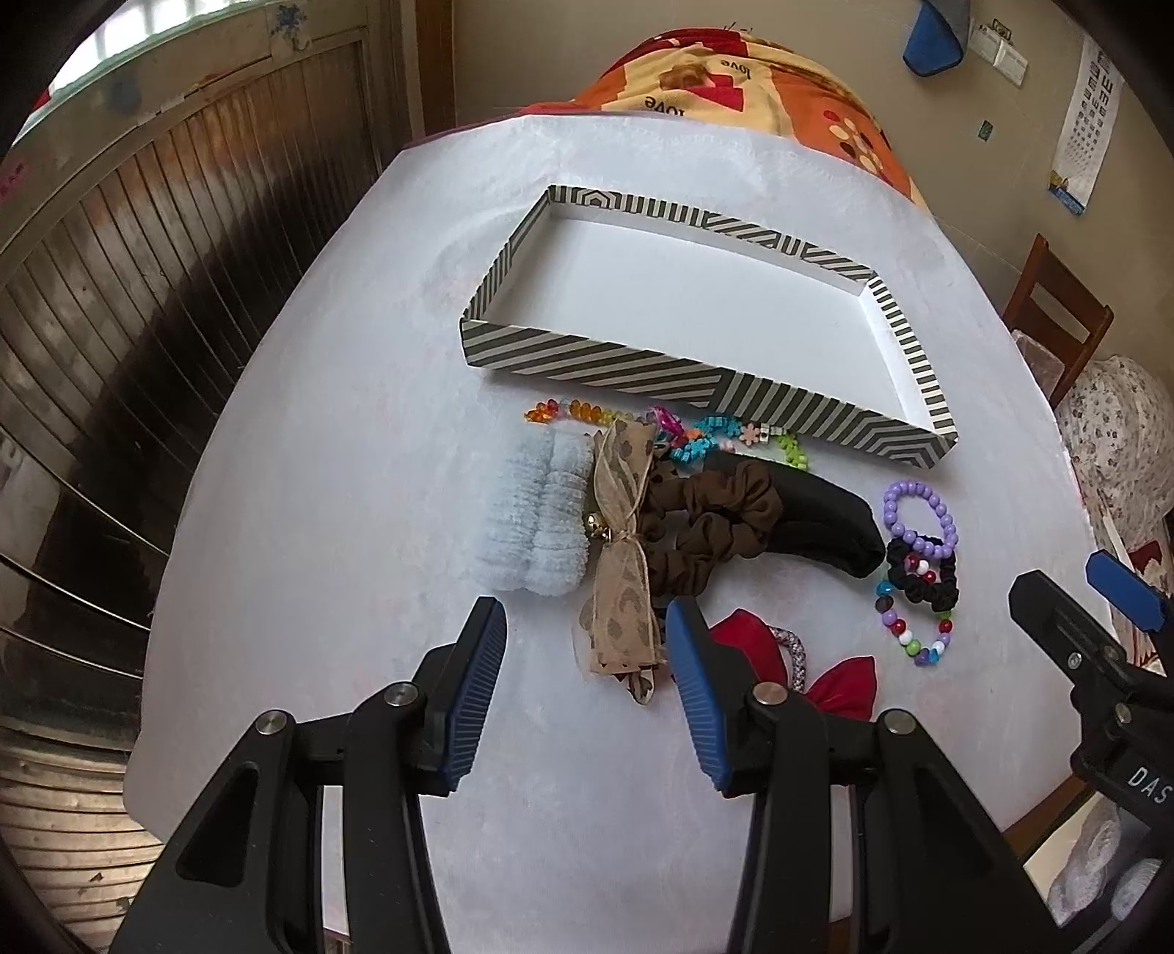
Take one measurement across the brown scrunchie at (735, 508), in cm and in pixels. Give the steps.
Real span ≈ 6.2 cm
Edges: (638, 528), (772, 527)
Span in the image = √((772 - 638)² + (528 - 527)²) = 134 px
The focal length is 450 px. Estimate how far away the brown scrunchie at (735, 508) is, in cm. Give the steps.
Distance from the camera = focal length × real span / span in the image = 450 × 6.2 / 134 = 20.8 cm
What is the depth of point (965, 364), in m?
0.354
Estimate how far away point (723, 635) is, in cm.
18.3
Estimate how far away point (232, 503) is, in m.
0.213
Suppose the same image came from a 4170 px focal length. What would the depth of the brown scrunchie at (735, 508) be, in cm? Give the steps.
Distance from the camera = focal length × real span / span in the image = 4170 × 6.2 / 134 = 192.9 cm
